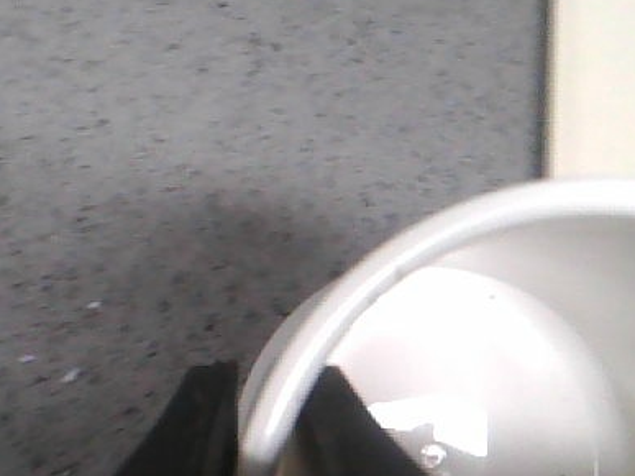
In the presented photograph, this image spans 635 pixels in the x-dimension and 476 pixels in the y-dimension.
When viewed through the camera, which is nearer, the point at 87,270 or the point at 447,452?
the point at 447,452

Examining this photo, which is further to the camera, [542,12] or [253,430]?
[542,12]

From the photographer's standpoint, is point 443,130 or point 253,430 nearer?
point 253,430

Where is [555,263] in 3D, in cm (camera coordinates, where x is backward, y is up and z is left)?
(-15.3, -0.5, -4.4)

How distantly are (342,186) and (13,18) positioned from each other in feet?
0.401

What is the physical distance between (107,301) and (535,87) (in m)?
0.179

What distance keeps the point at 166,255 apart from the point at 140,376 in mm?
39

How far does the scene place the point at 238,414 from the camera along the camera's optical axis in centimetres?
11.4

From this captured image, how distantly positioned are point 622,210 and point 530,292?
0.052 m

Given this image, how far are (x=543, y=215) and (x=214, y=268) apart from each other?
155 mm

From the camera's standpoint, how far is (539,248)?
0.488 feet

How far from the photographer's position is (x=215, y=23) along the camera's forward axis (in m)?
0.280

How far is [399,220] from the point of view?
11.04 inches

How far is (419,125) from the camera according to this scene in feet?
0.960

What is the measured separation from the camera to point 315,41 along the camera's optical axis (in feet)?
0.951

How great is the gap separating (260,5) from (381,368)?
0.164 metres

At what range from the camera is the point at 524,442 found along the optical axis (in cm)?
17.7

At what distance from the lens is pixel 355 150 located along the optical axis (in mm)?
283

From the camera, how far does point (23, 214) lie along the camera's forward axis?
243 mm

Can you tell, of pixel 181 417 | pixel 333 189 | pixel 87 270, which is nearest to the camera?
pixel 181 417

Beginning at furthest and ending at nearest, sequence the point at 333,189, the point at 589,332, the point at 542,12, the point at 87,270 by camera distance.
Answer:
the point at 542,12 > the point at 333,189 > the point at 87,270 > the point at 589,332

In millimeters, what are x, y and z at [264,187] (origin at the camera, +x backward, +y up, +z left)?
(-269, 17, 18)

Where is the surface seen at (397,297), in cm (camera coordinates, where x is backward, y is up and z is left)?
(-16.8, -1.2, -1.7)
